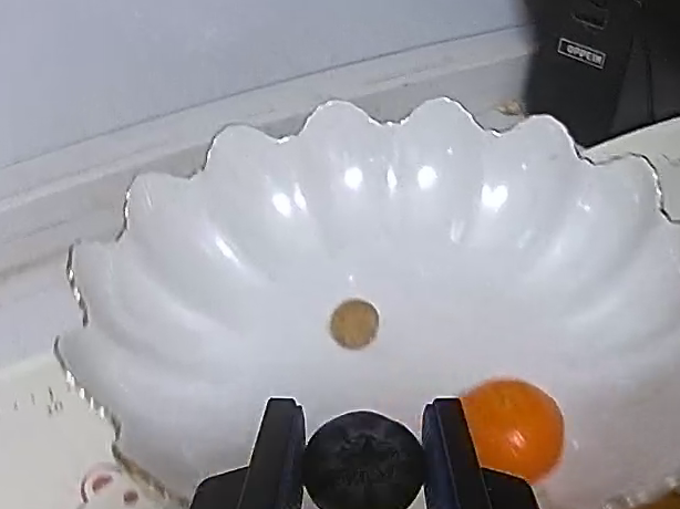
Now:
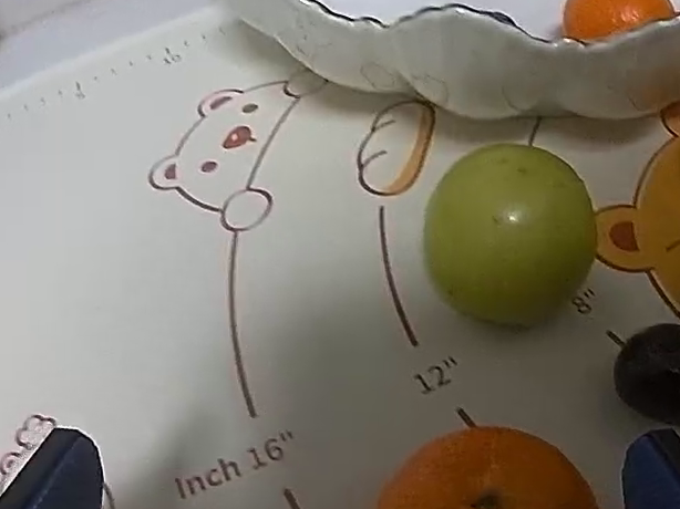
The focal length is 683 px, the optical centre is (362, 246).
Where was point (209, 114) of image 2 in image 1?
[91, 498]
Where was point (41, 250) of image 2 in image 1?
out of view
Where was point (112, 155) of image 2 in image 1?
out of view
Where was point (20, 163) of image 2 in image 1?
out of view
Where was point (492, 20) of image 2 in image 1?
out of view
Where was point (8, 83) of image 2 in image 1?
out of view
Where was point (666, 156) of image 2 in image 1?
out of view
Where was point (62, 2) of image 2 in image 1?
out of view
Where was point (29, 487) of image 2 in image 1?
on the gripper
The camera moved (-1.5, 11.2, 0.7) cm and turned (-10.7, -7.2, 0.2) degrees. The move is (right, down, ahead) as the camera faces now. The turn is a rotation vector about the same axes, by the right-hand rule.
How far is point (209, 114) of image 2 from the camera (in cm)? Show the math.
In image 1: (91, 498)
Lens distortion: too large to triangulate
Estimated depth ≈ 28.0 cm
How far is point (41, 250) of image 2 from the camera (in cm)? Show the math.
In image 1: out of view, so can't triangulate
Estimated depth ≈ 23.6 cm
